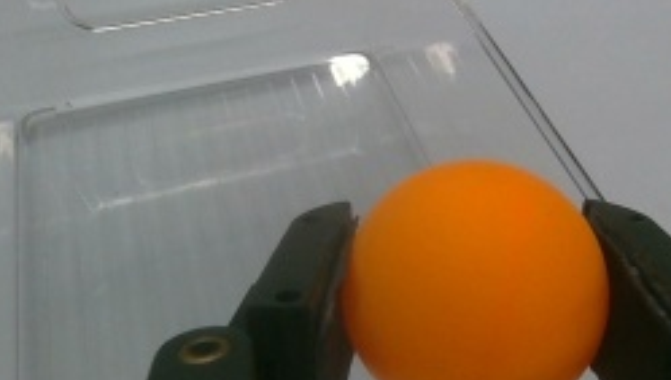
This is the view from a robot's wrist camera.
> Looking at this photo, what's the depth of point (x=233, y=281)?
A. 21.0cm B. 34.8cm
A
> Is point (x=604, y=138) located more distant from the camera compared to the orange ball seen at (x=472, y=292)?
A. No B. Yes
B
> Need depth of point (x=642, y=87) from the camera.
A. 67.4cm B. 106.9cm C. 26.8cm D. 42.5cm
C
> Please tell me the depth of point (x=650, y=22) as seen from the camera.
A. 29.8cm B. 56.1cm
A
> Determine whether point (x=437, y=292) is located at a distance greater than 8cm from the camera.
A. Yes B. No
B
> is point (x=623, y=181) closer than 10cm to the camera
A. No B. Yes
A
